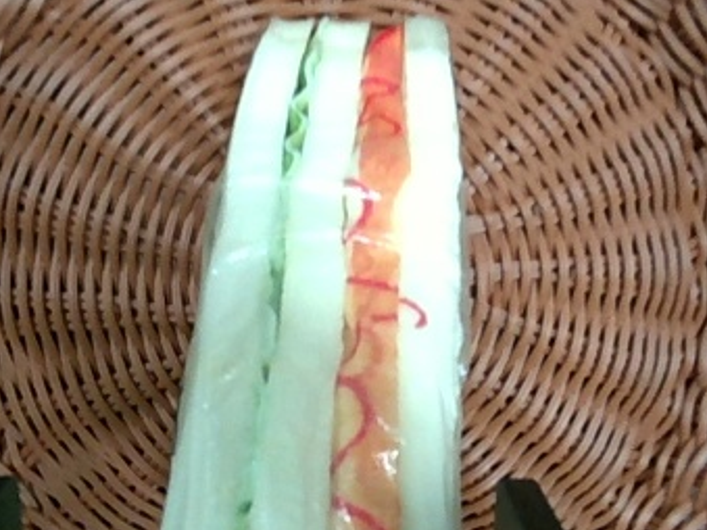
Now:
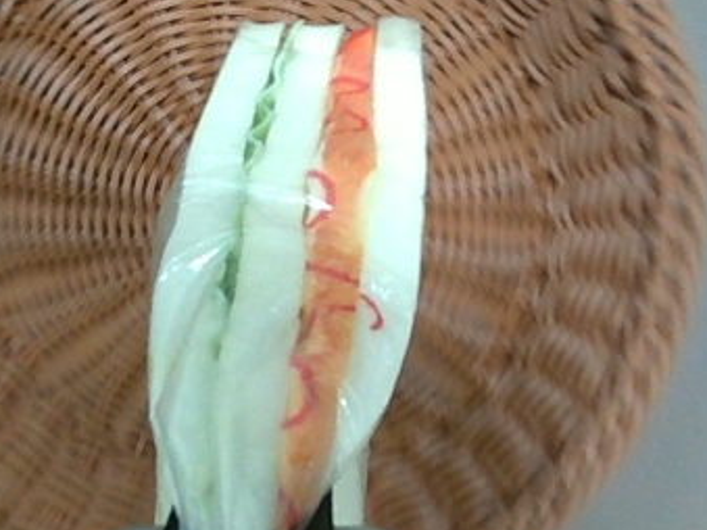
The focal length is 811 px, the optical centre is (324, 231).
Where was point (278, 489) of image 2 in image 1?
moved
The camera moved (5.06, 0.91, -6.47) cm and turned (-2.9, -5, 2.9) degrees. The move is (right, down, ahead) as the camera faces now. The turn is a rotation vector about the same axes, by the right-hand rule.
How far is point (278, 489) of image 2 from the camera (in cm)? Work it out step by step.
In image 1: it moved, so can't triangulate
Estimated depth ≈ 13.5 cm
